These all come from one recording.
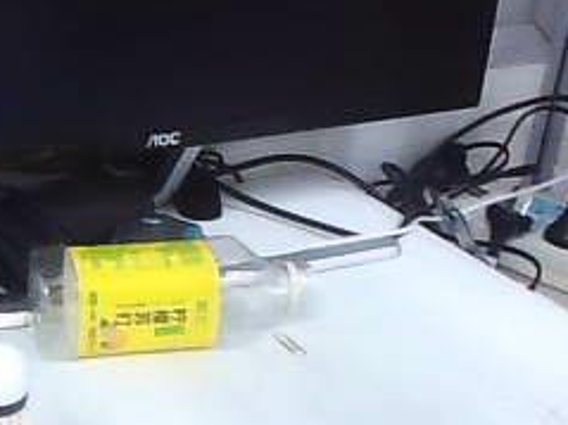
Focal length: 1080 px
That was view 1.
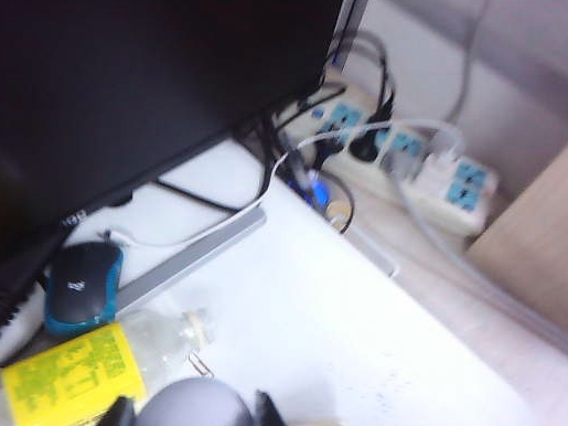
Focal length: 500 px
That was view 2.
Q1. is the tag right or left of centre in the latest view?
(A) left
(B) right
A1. (A)

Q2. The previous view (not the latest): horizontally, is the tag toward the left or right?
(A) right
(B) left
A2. (B)

